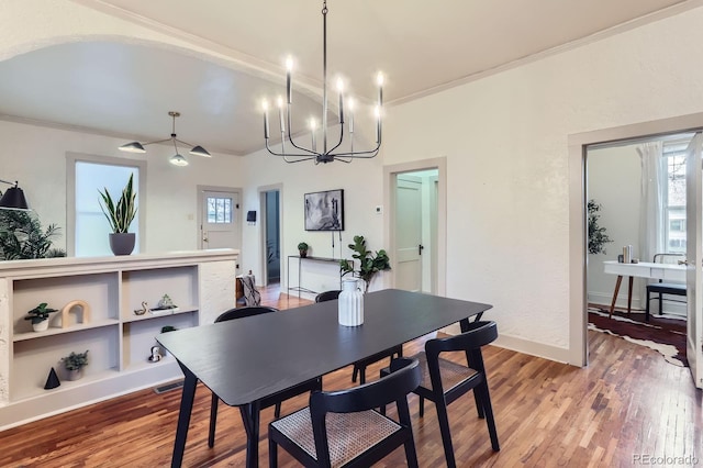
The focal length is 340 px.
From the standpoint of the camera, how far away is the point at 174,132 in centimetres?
546

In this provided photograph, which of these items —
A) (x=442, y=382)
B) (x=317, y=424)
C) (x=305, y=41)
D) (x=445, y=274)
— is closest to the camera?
(x=317, y=424)

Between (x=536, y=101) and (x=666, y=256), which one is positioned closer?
(x=536, y=101)

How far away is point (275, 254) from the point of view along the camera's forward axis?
7969 mm

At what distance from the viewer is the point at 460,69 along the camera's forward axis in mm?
3404

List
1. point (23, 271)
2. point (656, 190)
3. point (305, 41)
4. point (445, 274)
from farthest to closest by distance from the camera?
point (656, 190), point (445, 274), point (305, 41), point (23, 271)

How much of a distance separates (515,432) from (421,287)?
3614mm

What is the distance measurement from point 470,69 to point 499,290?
2.25 m

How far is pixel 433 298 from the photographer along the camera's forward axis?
2375 millimetres

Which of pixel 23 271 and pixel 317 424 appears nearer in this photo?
pixel 317 424

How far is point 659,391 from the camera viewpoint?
8.12ft

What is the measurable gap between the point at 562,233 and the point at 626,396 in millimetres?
1314

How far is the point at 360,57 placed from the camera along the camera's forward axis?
3.15m

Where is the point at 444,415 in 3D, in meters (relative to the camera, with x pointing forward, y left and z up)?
(1.55, -0.43, -0.83)

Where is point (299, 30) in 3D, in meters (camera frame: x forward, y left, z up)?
(2.70, 0.42, 1.62)

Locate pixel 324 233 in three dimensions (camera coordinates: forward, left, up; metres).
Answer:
(5.46, 0.43, 0.01)

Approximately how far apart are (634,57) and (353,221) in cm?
341

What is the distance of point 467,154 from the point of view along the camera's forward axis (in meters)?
3.63

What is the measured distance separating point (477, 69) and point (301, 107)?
222cm

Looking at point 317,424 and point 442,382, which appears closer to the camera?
point 317,424

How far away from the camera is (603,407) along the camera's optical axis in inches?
89.8

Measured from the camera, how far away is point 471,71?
345 centimetres

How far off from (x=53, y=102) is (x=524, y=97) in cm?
551
